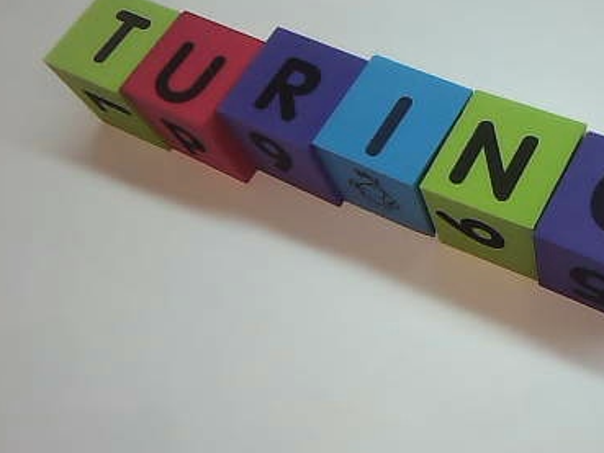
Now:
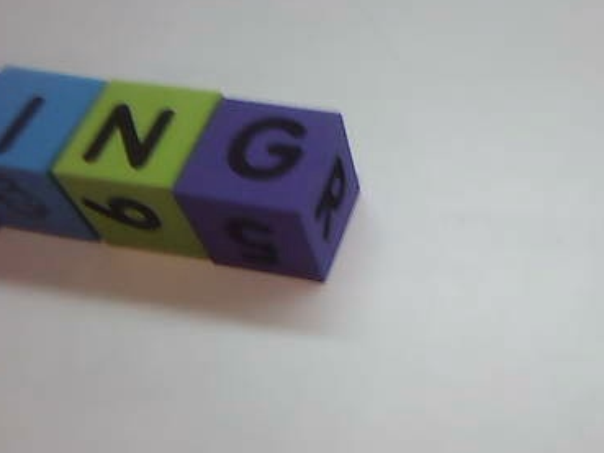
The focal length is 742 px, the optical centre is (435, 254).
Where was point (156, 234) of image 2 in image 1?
[494, 250]
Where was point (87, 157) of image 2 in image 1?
[453, 177]
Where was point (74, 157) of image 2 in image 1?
[441, 175]
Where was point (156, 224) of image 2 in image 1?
[499, 245]
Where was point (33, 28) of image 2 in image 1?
out of view
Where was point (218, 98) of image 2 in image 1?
[583, 131]
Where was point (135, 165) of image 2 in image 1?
[498, 196]
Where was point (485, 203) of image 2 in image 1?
out of view
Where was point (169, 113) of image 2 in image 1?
[533, 140]
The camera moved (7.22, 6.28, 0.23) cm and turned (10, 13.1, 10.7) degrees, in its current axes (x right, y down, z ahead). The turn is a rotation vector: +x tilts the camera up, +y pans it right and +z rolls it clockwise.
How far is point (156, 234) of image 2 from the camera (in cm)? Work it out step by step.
Match in image 1: (494, 250)
Lens distortion: small
Corrected for the turn = (494, 250) rotated by (-10, -13.1, -10.7) degrees = (334, 386)
Shift in x = 334 − 156 = 178 px
Pixels from centre = 334 − 435 = -101 px
Depth = (focal length × move right − pixels from centre × move ahead) / shift = (742 × 7.22 − (-101) × 0.23) / 178 = (5357.24 − (-23.23)) / 178 = 5380.47 / 178 = 30.2 cm
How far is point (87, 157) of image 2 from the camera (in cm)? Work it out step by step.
Match in image 1: (453, 177)
Lens distortion: small
Corrected for the turn = (453, 177) rotated by (-10, -13.1, -10.7) degrees = (279, 321)
Shift in x = 279 − 87 = 192 px
Pixels from centre = 279 − 435 = -156 px
Depth = (focal length × move right − pixels from centre × move ahead) / shift = (742 × 7.22 − (-156) × 0.23) / 192 = (5357.24 − (-35.88)) / 192 = 5393.12 / 192 = 28.1 cm
